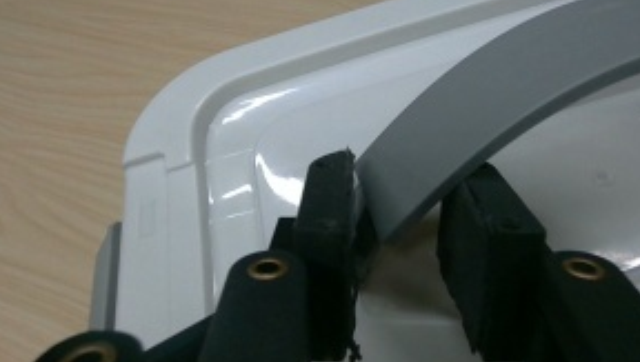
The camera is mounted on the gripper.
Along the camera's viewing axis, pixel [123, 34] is 40.2 centimeters out.
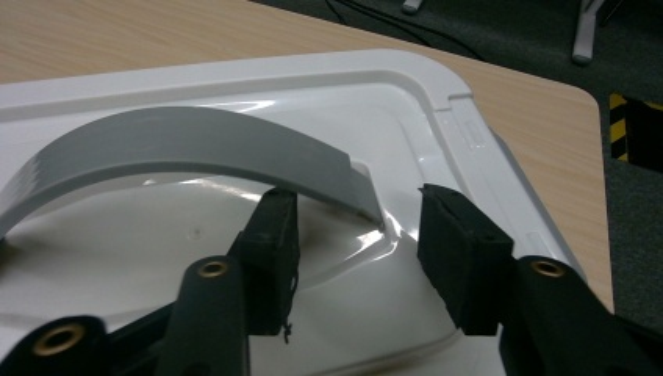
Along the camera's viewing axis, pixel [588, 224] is 27.1 centimeters out.
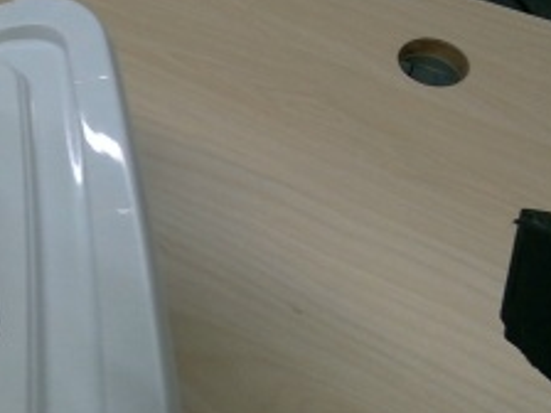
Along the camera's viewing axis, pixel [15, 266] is 17.0 centimeters out.
